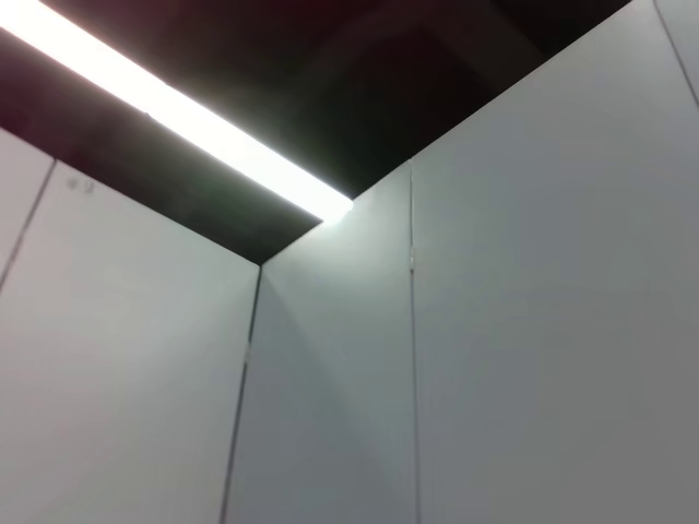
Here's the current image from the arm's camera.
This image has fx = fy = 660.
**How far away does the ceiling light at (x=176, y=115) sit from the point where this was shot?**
Estimated at 113.4 centimeters.

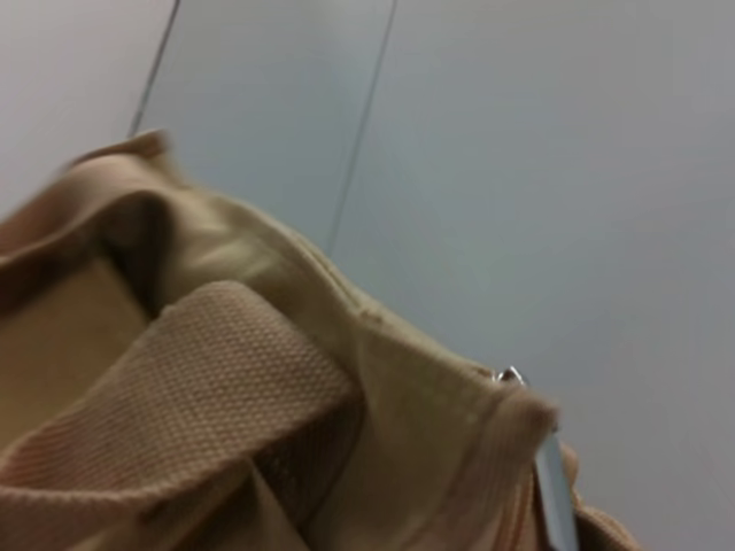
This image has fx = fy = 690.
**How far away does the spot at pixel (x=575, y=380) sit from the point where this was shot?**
Estimated at 53.1 centimeters.

